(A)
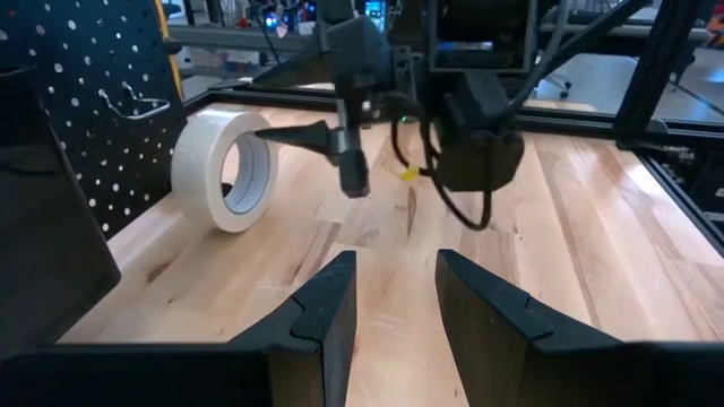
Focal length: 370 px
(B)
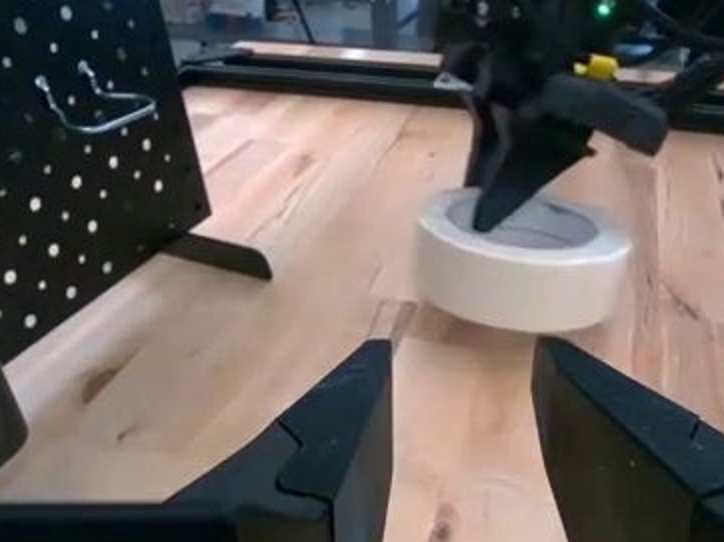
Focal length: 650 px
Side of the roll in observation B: right.
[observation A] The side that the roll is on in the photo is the left.
